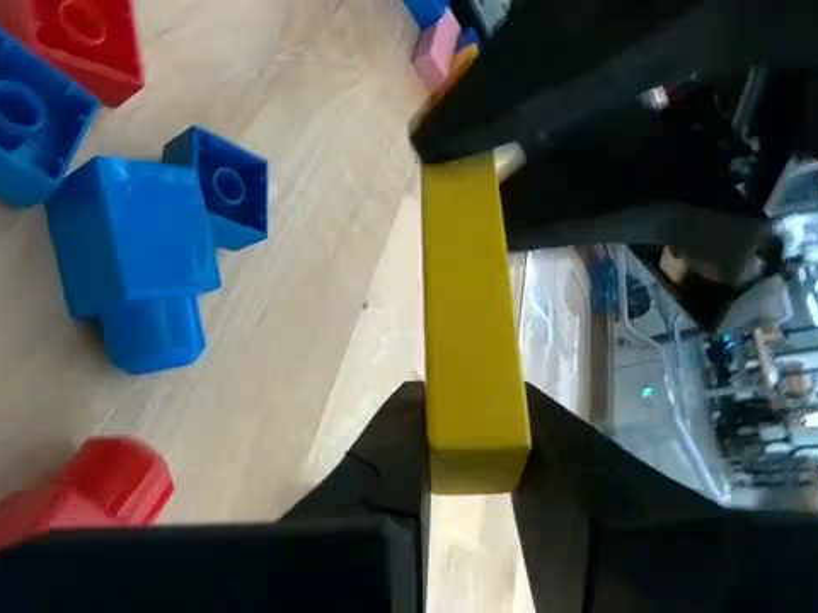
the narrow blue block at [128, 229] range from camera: 15 centimeters.
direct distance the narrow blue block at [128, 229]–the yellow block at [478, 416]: 11 centimeters.
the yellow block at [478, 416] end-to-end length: 6 centimeters.
